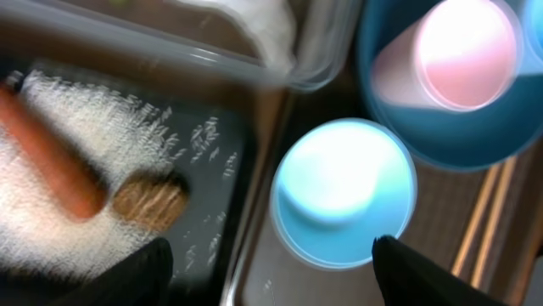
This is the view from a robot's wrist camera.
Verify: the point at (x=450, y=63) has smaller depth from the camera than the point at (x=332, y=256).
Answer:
yes
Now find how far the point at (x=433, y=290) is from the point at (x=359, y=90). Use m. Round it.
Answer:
0.22 m
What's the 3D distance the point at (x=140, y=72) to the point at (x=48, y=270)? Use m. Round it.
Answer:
0.18 m
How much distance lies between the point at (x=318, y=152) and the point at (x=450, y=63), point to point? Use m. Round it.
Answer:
0.12 m
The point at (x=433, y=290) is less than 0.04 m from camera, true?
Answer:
no
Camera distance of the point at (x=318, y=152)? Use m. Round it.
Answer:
0.26 m
